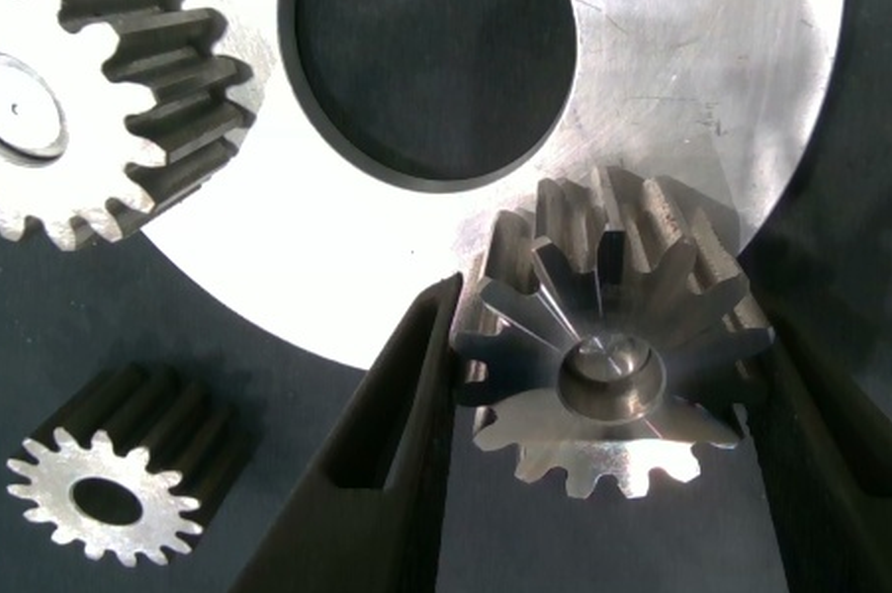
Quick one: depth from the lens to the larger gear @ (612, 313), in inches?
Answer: approximately 3.7 inches
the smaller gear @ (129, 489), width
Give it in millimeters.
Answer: approximately 38 millimeters
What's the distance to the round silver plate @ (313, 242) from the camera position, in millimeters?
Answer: approximately 123 millimeters
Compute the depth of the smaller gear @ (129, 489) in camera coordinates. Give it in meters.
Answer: approximately 0.140 meters
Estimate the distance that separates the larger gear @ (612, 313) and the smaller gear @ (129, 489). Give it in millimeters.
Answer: approximately 117 millimeters
